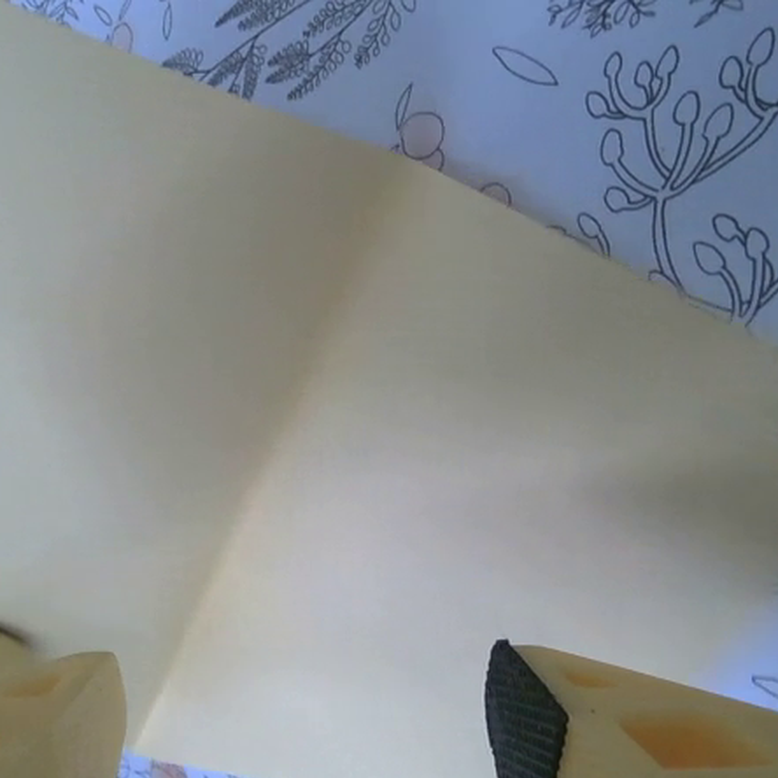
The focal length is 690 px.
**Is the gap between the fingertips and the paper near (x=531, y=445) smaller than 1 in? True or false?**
false

